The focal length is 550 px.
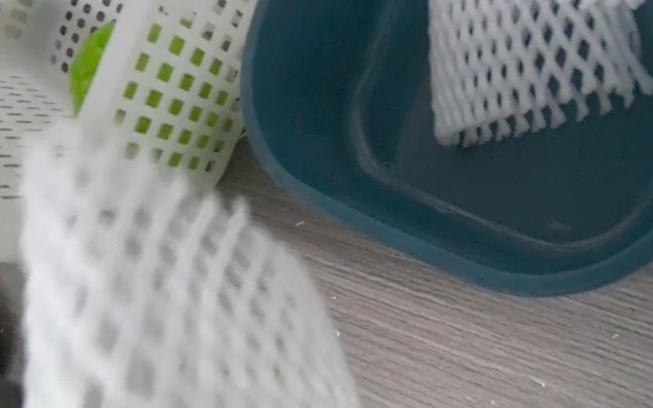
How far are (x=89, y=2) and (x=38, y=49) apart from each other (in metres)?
0.05

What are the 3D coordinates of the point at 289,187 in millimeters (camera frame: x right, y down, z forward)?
(-12, -5, 196)

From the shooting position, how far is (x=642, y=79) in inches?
6.90

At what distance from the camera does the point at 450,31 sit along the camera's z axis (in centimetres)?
20.0

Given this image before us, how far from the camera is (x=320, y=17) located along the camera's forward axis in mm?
221

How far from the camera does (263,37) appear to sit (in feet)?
0.68

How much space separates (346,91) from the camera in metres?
0.24

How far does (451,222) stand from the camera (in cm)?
21.8

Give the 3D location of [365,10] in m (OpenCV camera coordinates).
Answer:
(0.018, -0.076, 0.237)

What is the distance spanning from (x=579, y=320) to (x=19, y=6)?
37.6 cm

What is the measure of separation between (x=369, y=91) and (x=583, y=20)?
0.10m

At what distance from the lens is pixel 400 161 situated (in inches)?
9.44

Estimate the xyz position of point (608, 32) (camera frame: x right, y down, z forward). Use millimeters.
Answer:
(94, -53, 173)

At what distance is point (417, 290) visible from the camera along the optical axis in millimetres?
233

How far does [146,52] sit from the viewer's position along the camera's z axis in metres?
0.19
